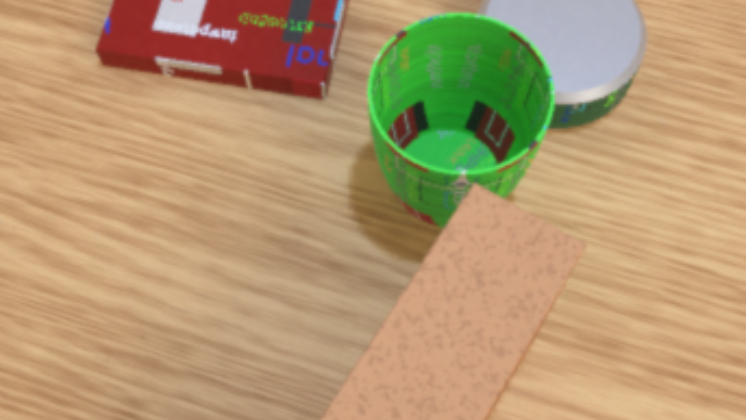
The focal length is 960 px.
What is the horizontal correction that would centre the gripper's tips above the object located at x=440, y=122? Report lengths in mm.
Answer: 197
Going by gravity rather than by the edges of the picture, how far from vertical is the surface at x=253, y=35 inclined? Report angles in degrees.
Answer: 90
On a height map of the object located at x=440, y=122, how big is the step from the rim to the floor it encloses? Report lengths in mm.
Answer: 86
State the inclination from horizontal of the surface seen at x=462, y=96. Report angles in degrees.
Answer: 79
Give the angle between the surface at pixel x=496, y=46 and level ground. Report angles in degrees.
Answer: 88
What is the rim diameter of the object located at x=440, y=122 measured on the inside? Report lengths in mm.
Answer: 75
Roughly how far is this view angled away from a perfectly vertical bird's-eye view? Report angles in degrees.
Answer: 23
